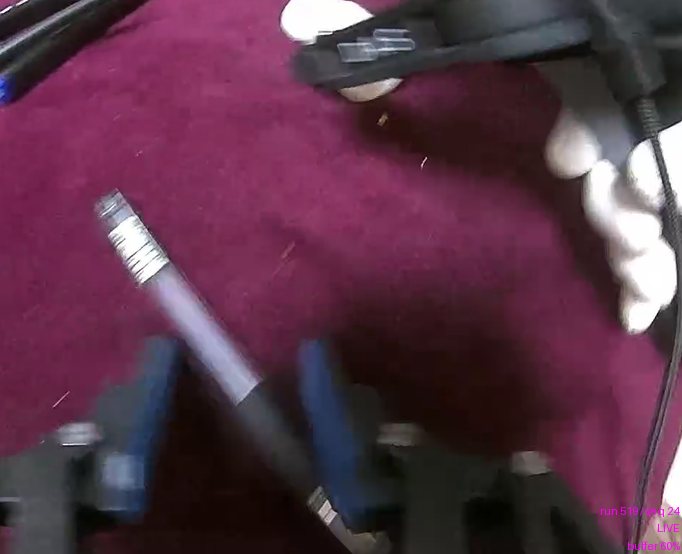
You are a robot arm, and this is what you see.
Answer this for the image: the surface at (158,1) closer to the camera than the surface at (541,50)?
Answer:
No.
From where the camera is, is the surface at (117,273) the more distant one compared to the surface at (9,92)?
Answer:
No.
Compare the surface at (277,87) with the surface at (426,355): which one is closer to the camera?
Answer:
The surface at (426,355).
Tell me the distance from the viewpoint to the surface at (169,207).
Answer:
About 14.7 cm.
